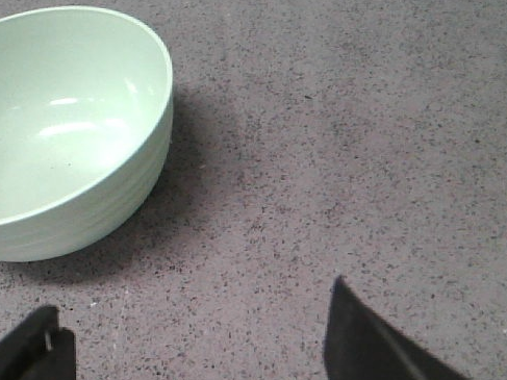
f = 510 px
(1) How far to the side of the end effector does the bowl @ [17, 145] lie?
Solution: left 13.8 centimetres
(2) Distance the end effector must still advance to draw level with the bowl @ [17, 145]?
Solution: about 29.3 centimetres
